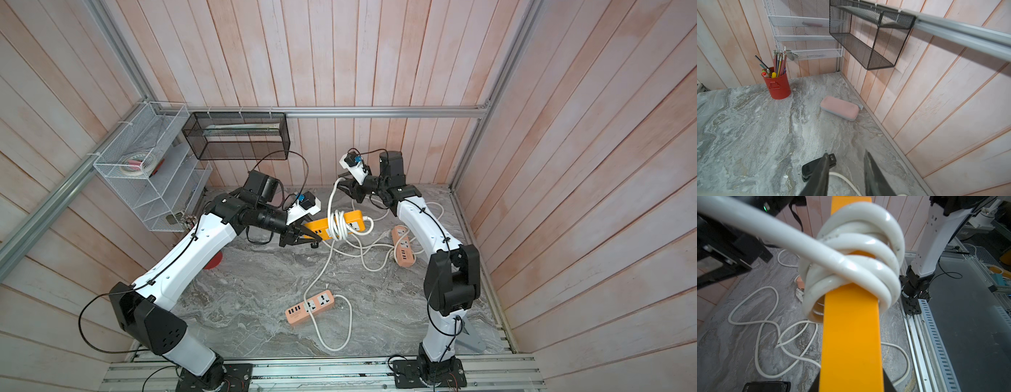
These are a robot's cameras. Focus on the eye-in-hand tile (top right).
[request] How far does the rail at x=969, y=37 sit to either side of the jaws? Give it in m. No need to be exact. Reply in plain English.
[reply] The lateral offset of the rail at x=969, y=37 from the gripper fingertips is 0.22m right.
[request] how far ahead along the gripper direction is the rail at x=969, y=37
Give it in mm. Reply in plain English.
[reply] Along the tool axis, the rail at x=969, y=37 sits beyond the tool tip by 168mm.
